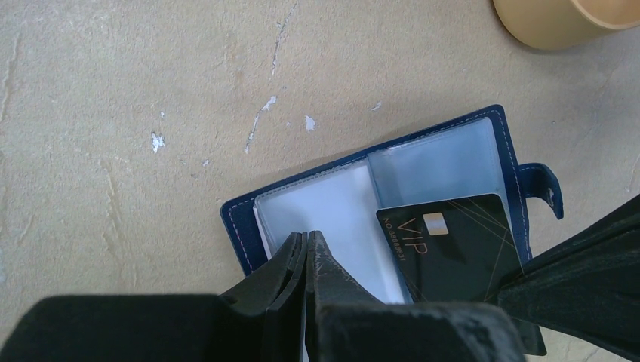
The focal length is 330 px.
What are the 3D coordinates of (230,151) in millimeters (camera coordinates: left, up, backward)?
(45, 16, -154)

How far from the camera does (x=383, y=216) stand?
6.14 inches

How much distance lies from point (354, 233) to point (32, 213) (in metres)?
0.14

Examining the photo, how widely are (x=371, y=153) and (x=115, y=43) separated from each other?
124mm

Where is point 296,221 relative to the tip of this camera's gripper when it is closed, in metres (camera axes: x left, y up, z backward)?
(0.005, 0.007, -0.005)

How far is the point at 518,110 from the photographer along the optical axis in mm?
191

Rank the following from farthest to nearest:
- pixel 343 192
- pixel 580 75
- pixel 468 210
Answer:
pixel 580 75 > pixel 343 192 > pixel 468 210

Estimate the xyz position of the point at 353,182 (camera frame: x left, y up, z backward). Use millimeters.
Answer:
(-14, 1, -159)

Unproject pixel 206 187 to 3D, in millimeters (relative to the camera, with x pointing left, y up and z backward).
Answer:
(56, -2, -153)

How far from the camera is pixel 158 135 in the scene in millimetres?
145

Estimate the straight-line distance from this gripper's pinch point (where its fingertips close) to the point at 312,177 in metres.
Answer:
0.03

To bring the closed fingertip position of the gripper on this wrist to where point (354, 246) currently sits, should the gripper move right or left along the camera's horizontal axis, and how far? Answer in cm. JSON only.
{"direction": "right", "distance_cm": 2.2}

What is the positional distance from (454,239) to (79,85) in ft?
0.57

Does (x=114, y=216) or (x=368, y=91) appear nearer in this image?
(x=114, y=216)

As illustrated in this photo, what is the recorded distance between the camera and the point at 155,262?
15.0 cm

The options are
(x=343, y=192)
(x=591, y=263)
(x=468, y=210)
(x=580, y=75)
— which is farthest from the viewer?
(x=580, y=75)

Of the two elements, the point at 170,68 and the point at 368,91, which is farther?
the point at 368,91

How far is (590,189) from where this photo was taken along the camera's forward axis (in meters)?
0.21

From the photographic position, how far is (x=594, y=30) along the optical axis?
150mm

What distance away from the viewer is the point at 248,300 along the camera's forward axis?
0.235ft

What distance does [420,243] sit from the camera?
0.15 metres

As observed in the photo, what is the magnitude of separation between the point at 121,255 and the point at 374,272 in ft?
0.40

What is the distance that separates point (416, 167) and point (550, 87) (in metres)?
0.11

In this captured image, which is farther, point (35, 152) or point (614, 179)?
point (614, 179)

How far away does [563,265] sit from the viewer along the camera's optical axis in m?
0.12

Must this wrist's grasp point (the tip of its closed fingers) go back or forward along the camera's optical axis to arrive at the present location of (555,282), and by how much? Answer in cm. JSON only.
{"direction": "back", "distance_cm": 3.1}

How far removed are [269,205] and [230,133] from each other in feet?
0.13
